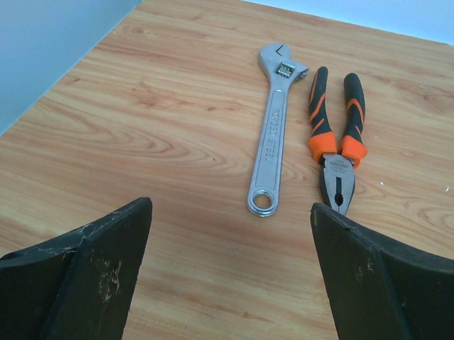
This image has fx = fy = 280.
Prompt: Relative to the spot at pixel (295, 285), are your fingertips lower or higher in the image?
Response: higher

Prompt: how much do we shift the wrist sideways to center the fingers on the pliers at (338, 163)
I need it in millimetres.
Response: right by 96

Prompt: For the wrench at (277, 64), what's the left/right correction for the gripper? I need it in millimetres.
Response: right by 51

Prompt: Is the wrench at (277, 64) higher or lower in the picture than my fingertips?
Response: higher

